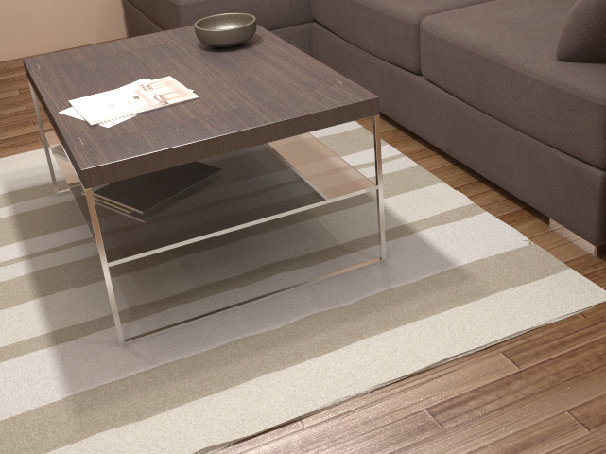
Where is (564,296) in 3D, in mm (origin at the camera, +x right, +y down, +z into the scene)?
(751, 198, 2415)

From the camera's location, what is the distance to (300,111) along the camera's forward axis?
2.34 meters

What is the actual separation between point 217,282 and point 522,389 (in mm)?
993

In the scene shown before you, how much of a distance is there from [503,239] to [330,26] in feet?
5.11

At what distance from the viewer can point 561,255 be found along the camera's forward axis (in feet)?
8.56

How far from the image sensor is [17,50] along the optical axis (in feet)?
16.3

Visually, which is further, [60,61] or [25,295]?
[60,61]

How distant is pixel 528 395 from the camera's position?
208 centimetres

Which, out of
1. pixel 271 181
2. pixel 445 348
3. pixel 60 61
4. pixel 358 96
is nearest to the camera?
pixel 445 348

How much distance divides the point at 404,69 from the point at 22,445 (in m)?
2.04

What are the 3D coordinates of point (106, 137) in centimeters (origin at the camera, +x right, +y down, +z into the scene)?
(-54, -24, 228)

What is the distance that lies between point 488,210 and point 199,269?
39.7 inches

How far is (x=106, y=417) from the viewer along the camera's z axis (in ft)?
6.98

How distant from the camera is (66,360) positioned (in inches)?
92.4

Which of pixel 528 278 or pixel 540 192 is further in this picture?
pixel 540 192

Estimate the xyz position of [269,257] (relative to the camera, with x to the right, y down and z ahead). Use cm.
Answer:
(-11, 10, 273)

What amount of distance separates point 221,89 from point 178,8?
1.38 meters

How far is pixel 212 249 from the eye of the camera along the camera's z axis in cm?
281

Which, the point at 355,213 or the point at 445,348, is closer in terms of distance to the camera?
the point at 445,348

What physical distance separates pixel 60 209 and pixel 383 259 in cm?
128

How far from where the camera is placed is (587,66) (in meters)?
2.48

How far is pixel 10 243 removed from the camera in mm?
2958

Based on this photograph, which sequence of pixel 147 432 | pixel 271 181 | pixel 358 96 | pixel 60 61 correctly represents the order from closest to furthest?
pixel 147 432
pixel 358 96
pixel 271 181
pixel 60 61
